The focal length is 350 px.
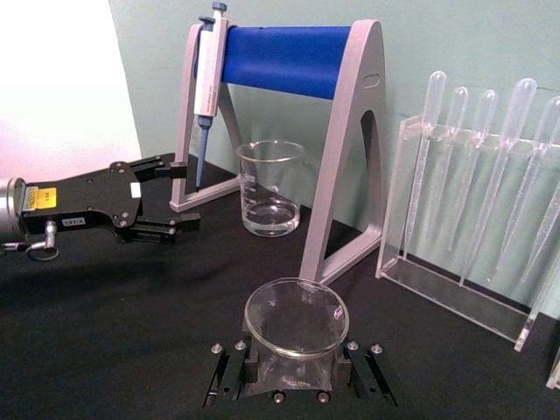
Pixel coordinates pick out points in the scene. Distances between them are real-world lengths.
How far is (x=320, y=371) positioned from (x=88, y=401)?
0.24 metres

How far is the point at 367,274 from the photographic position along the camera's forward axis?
0.42m

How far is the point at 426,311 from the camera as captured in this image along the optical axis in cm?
36.1

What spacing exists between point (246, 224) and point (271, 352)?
36.9 centimetres

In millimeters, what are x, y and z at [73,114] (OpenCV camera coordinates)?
(-545, -256, 909)

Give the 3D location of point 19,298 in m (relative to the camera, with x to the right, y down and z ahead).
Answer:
(-0.288, 0.099, 0.381)

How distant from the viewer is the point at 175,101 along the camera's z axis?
2.613ft

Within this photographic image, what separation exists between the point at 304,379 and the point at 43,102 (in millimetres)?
994

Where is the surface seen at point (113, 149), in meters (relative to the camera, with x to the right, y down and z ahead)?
(-0.486, -0.181, 1.013)

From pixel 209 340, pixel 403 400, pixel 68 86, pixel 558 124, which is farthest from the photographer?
pixel 68 86

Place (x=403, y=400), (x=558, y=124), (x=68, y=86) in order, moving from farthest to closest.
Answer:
(x=68, y=86) > (x=558, y=124) > (x=403, y=400)

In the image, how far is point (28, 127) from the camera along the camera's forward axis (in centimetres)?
85.4

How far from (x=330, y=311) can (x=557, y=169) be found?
28.4 cm

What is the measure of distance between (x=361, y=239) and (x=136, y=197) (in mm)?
284

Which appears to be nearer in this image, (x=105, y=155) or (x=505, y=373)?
(x=505, y=373)

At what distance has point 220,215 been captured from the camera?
54.8 centimetres

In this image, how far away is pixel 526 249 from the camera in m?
0.35

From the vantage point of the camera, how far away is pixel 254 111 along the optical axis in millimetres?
598

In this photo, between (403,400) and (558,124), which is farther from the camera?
(558,124)

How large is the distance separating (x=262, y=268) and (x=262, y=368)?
29.0 centimetres

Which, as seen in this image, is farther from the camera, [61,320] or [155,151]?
[155,151]

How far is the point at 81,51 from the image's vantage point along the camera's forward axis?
2.850ft

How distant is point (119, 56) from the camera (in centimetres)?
93.1
